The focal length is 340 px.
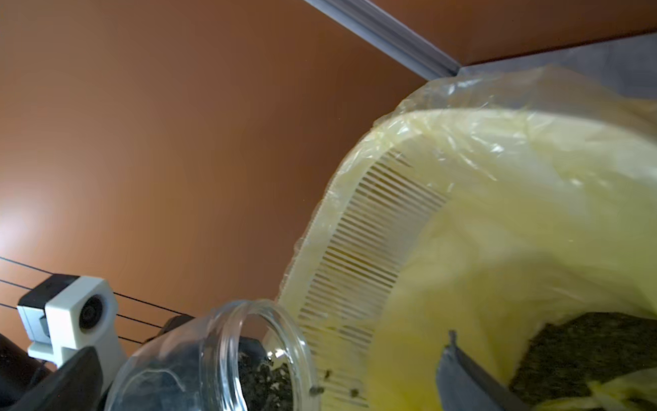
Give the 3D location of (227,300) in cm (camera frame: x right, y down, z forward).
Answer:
(-20.5, 17.5, 67.1)

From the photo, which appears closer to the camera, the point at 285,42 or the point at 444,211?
the point at 444,211

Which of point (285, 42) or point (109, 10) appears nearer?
point (109, 10)

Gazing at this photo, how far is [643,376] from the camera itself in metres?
0.347

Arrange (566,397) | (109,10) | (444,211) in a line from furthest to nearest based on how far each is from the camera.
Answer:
(109,10) > (566,397) > (444,211)

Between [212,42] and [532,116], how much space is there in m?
0.542

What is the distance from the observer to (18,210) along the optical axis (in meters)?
0.483

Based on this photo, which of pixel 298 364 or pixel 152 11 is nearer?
pixel 298 364

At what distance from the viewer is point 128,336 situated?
1.972 ft

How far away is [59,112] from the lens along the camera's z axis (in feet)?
1.569

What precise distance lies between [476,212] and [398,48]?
0.472m

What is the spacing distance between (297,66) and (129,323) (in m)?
0.553

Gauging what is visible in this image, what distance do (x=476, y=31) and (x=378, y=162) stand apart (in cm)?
44.1

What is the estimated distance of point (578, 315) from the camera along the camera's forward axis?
1.315 feet

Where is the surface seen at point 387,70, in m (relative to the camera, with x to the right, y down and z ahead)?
(0.118, -0.263, 0.714)

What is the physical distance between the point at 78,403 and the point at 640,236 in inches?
7.92

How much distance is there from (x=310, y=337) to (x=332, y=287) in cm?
4.6

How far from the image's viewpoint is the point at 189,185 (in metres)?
0.592

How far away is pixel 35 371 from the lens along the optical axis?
23.1cm

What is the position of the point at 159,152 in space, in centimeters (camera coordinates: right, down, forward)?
(-30.3, -8.8, 55.8)

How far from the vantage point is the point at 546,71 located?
18.1 cm

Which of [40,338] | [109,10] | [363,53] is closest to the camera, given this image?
[40,338]

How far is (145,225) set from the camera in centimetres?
57.4
